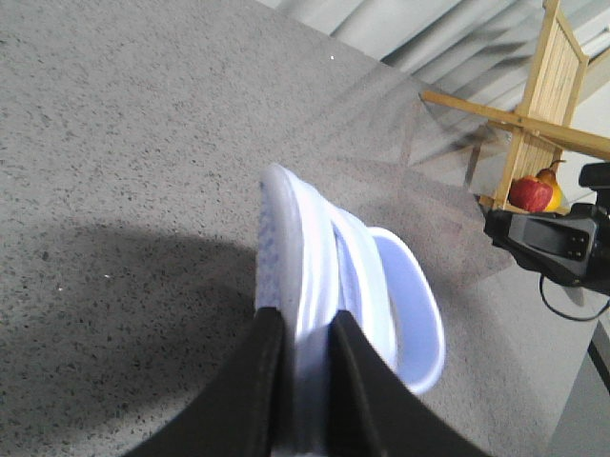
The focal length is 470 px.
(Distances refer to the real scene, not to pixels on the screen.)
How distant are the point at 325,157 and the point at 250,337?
17.31 inches

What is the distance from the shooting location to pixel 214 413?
2.75 inches

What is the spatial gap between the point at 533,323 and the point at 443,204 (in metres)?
0.269

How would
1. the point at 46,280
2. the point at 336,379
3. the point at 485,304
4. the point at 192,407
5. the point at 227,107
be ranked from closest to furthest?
the point at 192,407, the point at 336,379, the point at 46,280, the point at 227,107, the point at 485,304

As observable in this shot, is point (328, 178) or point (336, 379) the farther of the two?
point (328, 178)

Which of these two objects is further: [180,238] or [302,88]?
[302,88]

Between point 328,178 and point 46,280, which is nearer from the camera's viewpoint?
point 46,280

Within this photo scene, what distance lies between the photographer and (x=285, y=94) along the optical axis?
52.1 centimetres

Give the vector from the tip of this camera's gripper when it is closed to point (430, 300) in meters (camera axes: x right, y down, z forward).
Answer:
(0.064, 0.013, 0.123)

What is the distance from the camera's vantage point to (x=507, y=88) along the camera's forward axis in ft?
4.196

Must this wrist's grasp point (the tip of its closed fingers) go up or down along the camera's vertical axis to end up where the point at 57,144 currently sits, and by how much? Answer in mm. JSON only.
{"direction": "up", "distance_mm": 72}

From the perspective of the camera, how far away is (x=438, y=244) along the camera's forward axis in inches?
25.87

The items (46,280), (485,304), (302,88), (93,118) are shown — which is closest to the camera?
(46,280)

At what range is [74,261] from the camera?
0.257m

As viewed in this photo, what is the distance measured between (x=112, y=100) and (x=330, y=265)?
0.269 meters

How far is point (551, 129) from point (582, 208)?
1.663 ft

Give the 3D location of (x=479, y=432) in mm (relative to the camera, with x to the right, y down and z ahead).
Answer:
(184, 236, 501)

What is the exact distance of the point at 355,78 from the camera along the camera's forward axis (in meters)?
0.708

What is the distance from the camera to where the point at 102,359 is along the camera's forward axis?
9.61 inches

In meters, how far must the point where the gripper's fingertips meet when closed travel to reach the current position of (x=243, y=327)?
0.217

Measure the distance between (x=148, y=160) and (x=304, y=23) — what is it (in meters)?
0.411

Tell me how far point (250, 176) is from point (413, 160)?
0.393 meters

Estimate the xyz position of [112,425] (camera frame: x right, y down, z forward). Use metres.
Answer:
(-0.095, 0.106, 0.234)

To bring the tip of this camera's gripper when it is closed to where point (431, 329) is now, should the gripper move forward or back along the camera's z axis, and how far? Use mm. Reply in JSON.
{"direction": "forward", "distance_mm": 116}

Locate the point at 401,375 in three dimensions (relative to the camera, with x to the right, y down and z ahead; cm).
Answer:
(3.9, 6.7, 19.1)

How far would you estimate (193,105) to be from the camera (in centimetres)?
39.2

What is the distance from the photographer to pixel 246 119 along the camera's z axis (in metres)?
0.442
